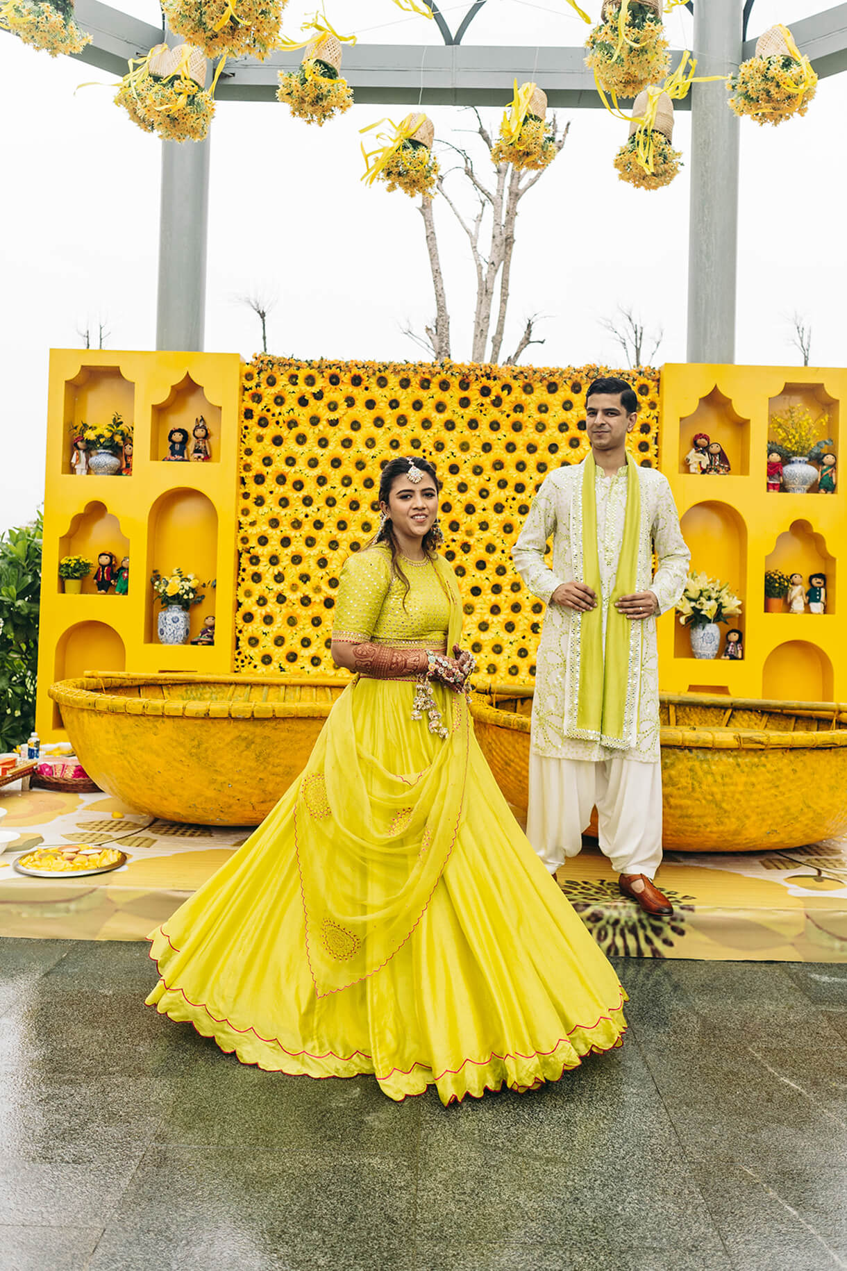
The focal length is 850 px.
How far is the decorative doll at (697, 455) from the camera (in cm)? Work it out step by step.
Endpoints: (696, 433), (698, 474)
Real size ~ 27.0 cm
Apparent size = sqrt((698 - 696)**2 + (474 - 433)**2) = 41 px
Depth = focal length * real size / apparent size = 850 * 27.0 / 41 = 559.8 cm
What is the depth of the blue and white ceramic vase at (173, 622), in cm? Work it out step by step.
Endpoints: (173, 604), (173, 644)
Real size ~ 26.6 cm
Apparent size = 644 - 604 = 40 px
Depth = focal length * real size / apparent size = 850 * 26.6 / 40 = 565.2 cm
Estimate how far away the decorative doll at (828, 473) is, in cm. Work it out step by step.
Endpoints: (828, 453), (826, 494)
Real size ~ 27.1 cm
Apparent size = sqrt((828 - 826)**2 + (494 - 453)**2) = 41 px
Depth = focal length * real size / apparent size = 850 * 27.1 / 41 = 561.8 cm
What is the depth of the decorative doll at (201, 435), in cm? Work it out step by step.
Endpoints: (200, 415), (200, 461)
Real size ~ 31.5 cm
Apparent size = 461 - 415 = 46 px
Depth = focal length * real size / apparent size = 850 * 31.5 / 46 = 582.1 cm
